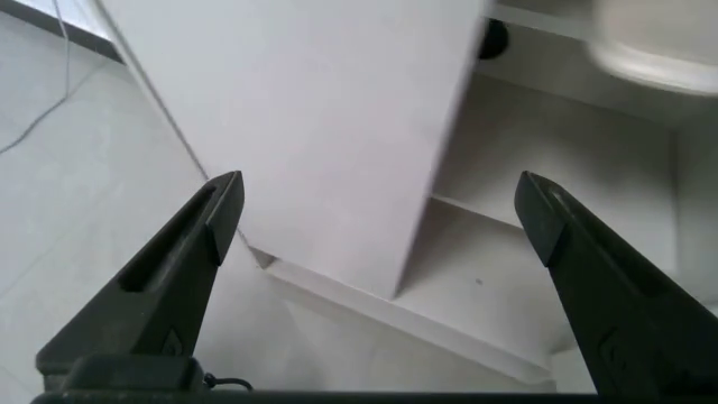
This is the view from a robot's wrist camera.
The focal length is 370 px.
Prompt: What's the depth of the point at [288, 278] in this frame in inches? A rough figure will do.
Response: about 25 in

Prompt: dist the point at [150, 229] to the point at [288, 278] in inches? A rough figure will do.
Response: about 11 in

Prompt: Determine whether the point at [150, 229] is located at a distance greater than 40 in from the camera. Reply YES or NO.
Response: NO

